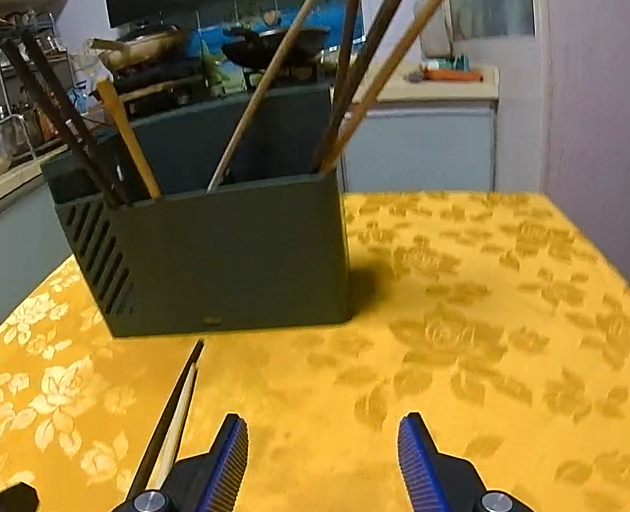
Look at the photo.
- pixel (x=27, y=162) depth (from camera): 1.08 m
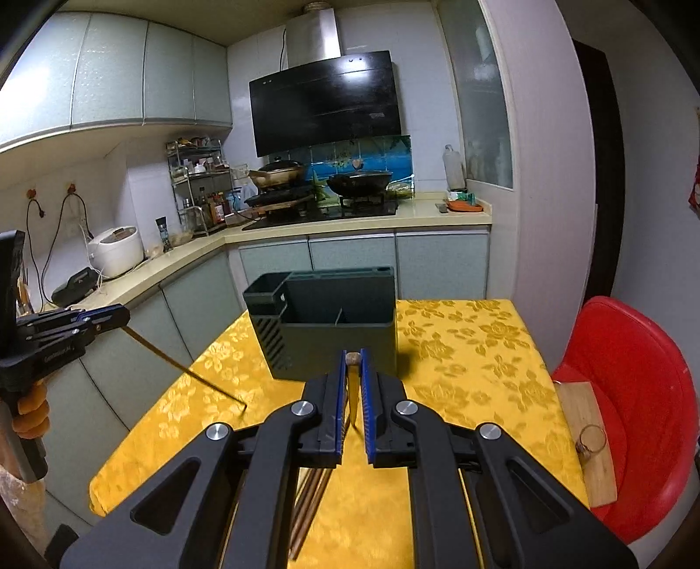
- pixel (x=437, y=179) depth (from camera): 1.40 m
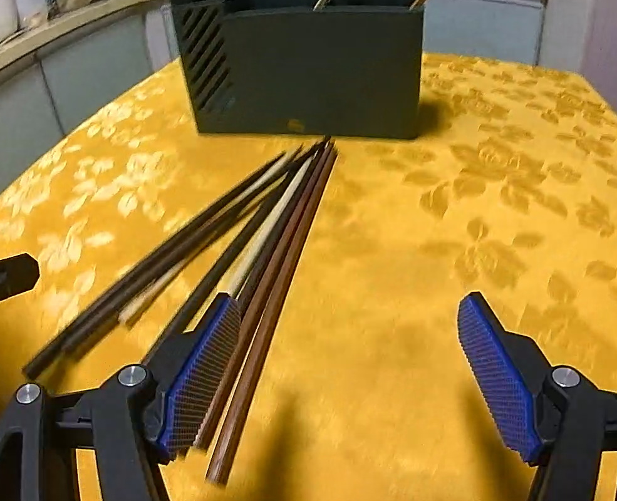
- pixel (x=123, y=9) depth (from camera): 0.89 m
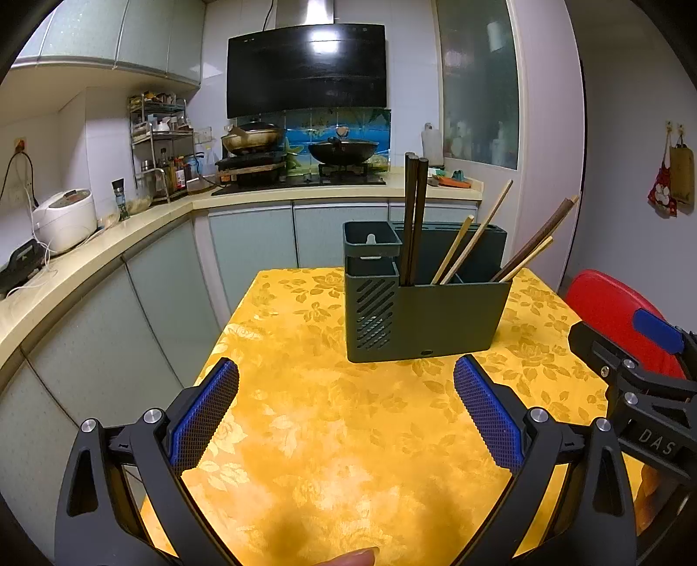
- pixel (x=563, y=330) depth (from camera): 0.36 m
